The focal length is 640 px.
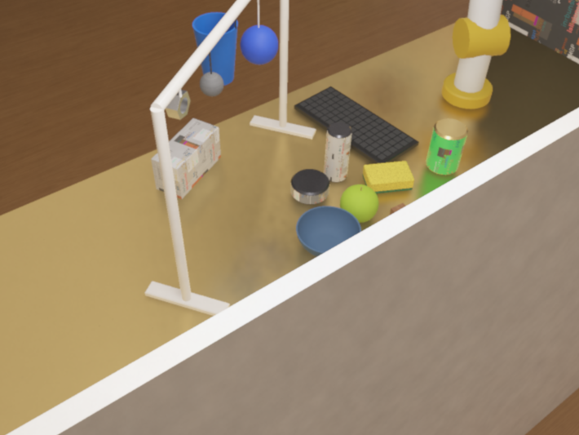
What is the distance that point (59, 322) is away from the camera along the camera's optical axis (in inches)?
46.26

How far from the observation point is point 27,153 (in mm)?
2657

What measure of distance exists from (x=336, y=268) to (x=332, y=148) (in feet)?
2.821

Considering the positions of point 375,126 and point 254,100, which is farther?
point 254,100

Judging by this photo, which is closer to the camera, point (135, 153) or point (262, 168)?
point (262, 168)

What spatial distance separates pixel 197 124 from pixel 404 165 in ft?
1.554

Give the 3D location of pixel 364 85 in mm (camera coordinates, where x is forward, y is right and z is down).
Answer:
(1716, 201, -352)

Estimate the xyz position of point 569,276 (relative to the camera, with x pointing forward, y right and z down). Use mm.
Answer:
(1052, 456, 95)

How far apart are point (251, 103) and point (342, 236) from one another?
1.714 m

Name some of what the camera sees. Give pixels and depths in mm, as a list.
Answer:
- can [446, 146]: 1411 mm
- ball [211, 84]: 1047 mm
- nut [179, 105]: 961 mm

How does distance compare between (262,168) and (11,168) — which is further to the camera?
(11,168)

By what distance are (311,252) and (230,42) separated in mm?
424

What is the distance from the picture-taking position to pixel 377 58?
5.933 ft

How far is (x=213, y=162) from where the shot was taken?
1477mm

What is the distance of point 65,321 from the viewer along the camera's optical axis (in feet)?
3.864

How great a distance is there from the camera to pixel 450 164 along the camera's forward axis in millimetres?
1447

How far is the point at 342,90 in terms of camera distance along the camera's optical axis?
1696 millimetres

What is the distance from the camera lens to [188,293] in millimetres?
1186
